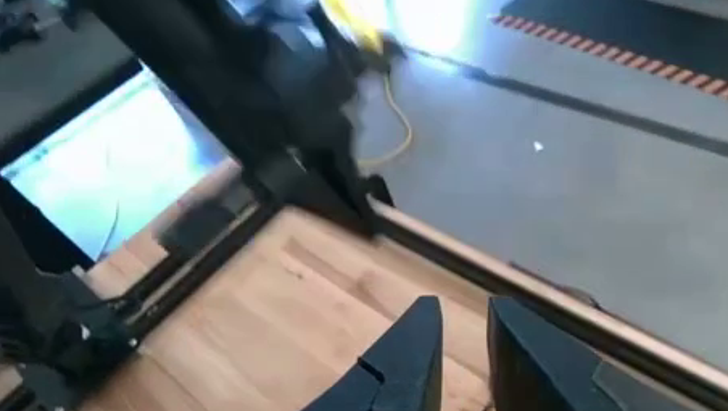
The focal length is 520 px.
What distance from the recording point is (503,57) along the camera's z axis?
2.389 meters

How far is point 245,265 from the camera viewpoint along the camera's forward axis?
764 millimetres

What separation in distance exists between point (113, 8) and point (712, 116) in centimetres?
211.2

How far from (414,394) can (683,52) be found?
2.525 m

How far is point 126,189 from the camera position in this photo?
2403mm

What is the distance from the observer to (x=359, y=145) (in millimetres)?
2232

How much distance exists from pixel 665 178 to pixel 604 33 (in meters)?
0.929

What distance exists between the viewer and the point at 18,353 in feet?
1.994

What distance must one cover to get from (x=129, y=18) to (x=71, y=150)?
9.185 feet

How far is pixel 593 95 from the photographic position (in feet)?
6.754

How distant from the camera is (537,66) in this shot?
2.281m

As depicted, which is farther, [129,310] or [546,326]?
[129,310]

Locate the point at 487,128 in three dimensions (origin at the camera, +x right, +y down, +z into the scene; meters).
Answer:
(0.506, -0.314, 2.102)

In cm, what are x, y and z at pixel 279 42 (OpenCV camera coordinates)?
(-4.1, -8.1, 27.1)

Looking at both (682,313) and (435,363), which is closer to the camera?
(435,363)

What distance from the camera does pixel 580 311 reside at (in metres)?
0.565

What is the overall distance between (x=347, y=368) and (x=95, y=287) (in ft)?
1.404

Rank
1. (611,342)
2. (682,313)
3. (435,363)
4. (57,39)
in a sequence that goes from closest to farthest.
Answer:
(435,363) → (611,342) → (57,39) → (682,313)

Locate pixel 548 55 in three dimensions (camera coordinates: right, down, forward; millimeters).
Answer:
(837, -677, 2310)

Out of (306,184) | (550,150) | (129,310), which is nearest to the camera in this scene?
(306,184)

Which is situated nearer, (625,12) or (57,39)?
(57,39)

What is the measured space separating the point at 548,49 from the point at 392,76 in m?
0.733

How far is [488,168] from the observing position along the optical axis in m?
1.953
